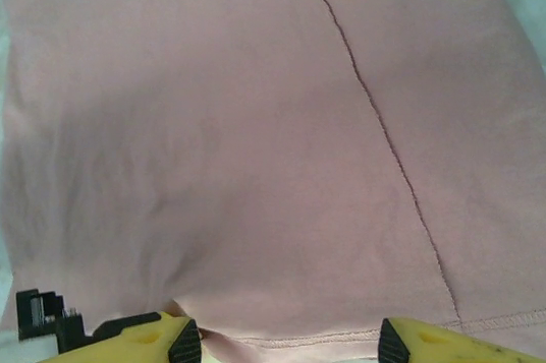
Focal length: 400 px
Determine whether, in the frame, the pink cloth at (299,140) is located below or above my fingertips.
The pink cloth at (299,140) appears above the fingertips in the frame.

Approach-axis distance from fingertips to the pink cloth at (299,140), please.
16.6 cm along the approach axis.

